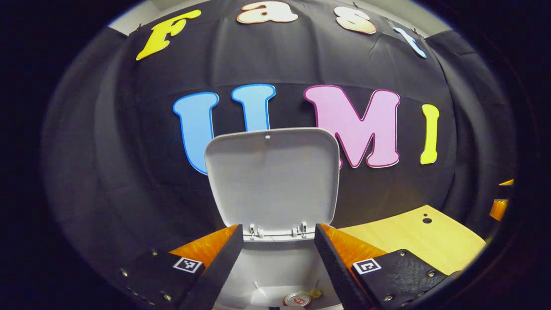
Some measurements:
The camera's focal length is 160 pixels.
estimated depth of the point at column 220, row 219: 56 cm
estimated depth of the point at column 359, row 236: 51 cm
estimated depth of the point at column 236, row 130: 47 cm
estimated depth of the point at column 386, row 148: 46 cm
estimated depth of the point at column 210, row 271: 6 cm
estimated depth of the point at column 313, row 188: 23 cm
